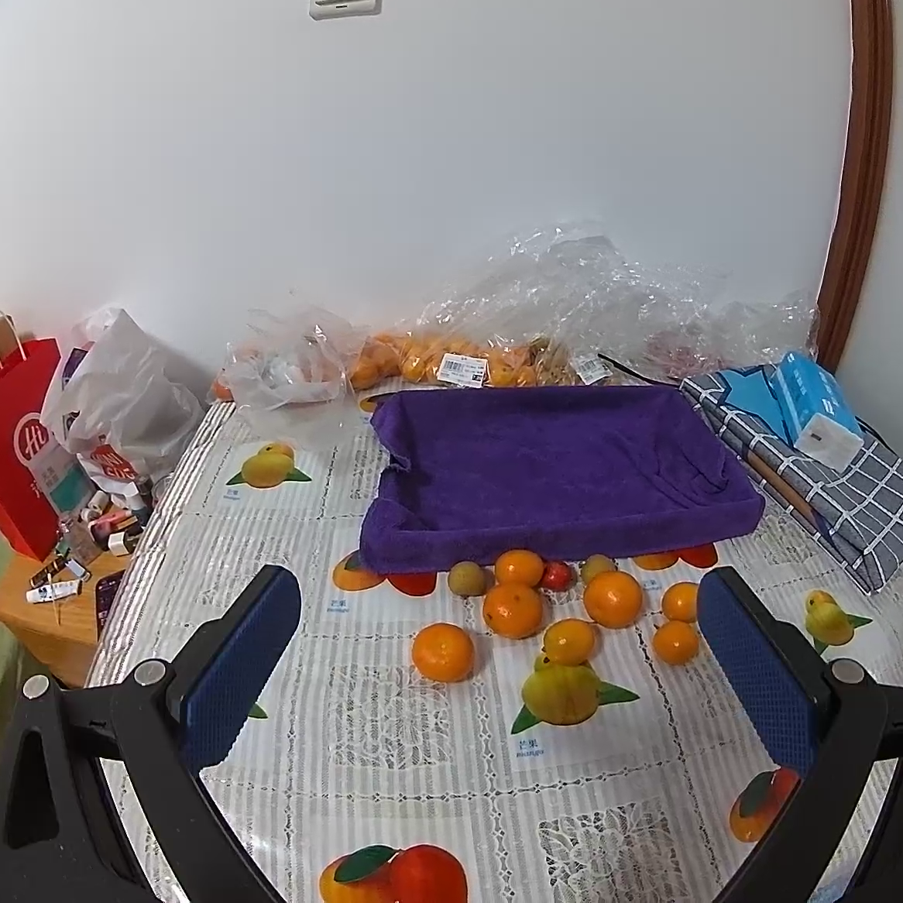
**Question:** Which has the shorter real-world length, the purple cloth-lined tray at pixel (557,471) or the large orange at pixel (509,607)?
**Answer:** the large orange

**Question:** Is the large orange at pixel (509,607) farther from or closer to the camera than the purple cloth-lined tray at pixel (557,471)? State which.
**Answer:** closer

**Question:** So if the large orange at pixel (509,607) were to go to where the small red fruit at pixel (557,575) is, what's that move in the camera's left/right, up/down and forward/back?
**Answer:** 36 mm right; 10 mm up; 40 mm forward

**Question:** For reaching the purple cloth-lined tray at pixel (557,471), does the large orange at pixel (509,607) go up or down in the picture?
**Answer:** up

